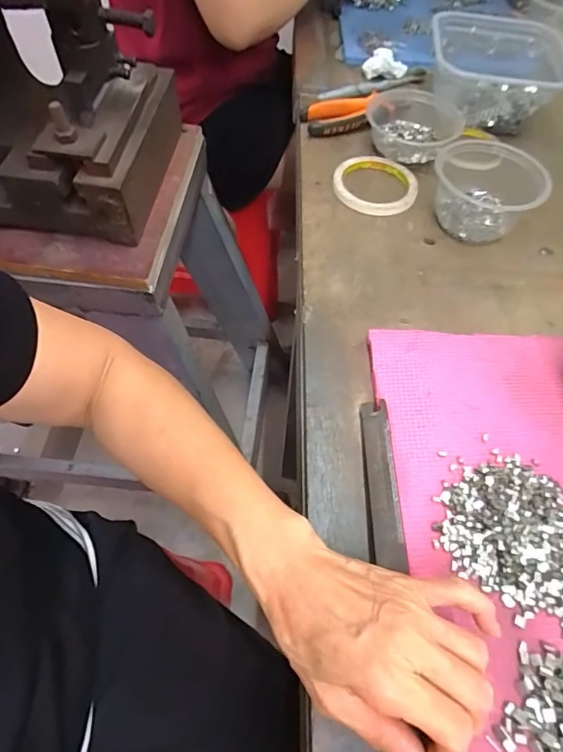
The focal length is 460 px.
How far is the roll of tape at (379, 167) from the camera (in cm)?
53.9
